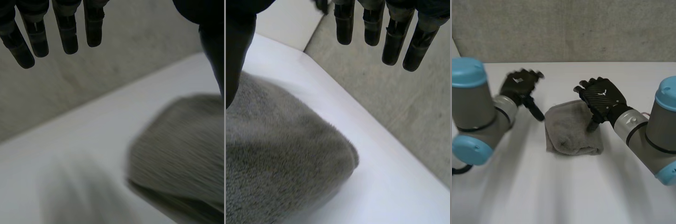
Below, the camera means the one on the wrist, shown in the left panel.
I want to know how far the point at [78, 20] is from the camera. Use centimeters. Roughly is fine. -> 59 centimeters
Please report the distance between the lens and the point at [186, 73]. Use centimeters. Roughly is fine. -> 69 centimeters
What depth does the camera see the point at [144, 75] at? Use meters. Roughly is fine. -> 0.77 meters
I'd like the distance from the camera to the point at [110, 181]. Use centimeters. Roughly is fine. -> 30 centimeters
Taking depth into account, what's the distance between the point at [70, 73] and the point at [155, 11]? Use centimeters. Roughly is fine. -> 43 centimeters
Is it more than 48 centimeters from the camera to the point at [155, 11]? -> yes
